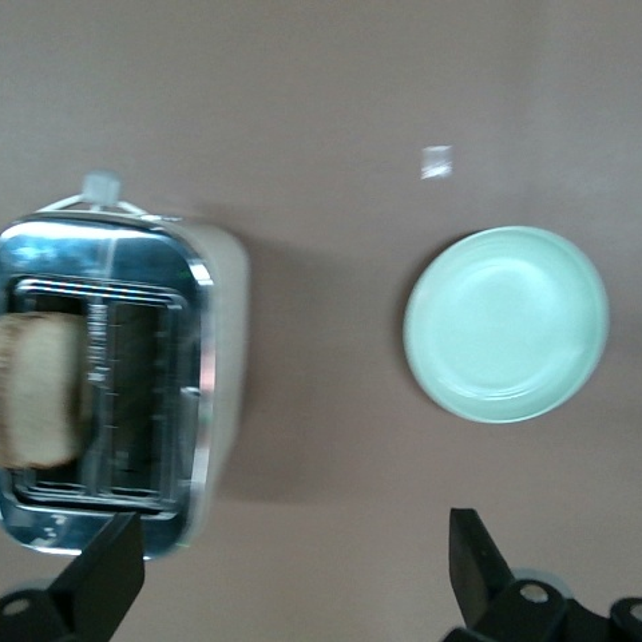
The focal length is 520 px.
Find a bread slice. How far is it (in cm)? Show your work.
Location: (28, 395)
Endpoints: (28, 313), (28, 467)
Span in the image = 467 - 313 = 154 px
True span ≈ 9.5 cm
Distance from the camera = focal length * true span / span in the image = 520 * 9.5 / 154 = 32.1 cm
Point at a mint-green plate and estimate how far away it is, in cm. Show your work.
Location: (507, 317)
Endpoints: (404, 324), (607, 324)
Span in the image = 607 - 404 = 203 px
True span ≈ 20.6 cm
Distance from the camera = focal length * true span / span in the image = 520 * 20.6 / 203 = 52.8 cm
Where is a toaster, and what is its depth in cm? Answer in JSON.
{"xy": [157, 284], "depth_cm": 33.4}
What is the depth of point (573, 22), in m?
0.484
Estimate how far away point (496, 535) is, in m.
0.580
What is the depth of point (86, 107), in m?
0.483
